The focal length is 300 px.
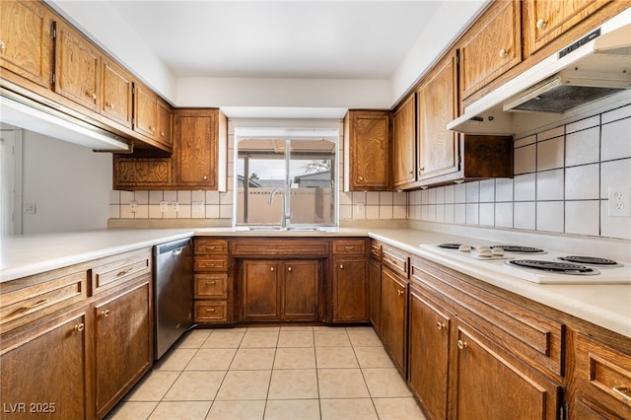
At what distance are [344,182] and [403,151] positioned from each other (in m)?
0.74

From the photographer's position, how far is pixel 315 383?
1.82m

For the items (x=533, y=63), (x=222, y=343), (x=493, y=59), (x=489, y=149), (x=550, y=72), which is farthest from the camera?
(x=222, y=343)

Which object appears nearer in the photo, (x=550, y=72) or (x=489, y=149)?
(x=550, y=72)

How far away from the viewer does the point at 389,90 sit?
2.89 m

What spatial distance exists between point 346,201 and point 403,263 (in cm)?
149

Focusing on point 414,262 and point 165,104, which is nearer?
point 414,262

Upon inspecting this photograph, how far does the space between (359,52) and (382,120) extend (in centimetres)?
73

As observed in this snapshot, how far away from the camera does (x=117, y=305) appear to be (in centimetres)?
156

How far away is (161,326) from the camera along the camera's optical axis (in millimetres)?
2029

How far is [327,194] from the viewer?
341cm

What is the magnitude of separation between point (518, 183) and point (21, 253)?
2.43 m

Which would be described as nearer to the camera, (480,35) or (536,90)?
(536,90)

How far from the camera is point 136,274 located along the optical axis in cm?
175

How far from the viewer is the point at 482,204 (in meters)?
1.95

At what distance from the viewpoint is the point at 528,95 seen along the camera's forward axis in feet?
3.53

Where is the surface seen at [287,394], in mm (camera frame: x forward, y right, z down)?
(1702, -162, 1066)

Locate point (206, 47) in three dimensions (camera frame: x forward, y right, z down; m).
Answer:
(2.34, -0.86, -1.28)

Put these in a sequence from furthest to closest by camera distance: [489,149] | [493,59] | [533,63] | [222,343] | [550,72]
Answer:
1. [222,343]
2. [489,149]
3. [493,59]
4. [533,63]
5. [550,72]

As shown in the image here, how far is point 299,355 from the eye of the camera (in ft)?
7.07

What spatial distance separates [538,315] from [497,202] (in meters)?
1.21

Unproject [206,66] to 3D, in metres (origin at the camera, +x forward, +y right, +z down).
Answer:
(2.64, -0.97, -1.28)

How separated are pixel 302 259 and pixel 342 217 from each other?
0.78 m
